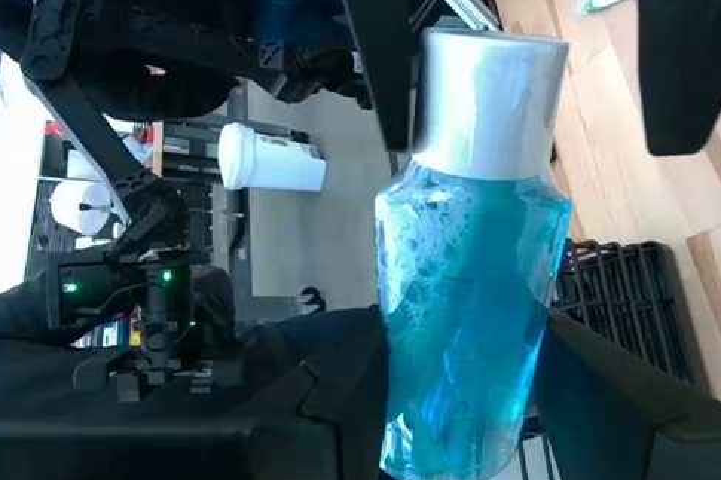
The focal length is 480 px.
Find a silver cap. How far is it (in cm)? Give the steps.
Position in the image: (491, 107)
Edges: (481, 178), (496, 33)
Span in the image = sqrt((496 - 481)**2 + (178 - 33)**2) = 146 px
Physical span ~ 2.1 cm
Depth = focal length * physical span / span in the image = 480 * 2.1 / 146 = 6.9 cm
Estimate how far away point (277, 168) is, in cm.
290.2
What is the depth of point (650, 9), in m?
0.079
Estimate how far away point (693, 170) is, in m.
0.322
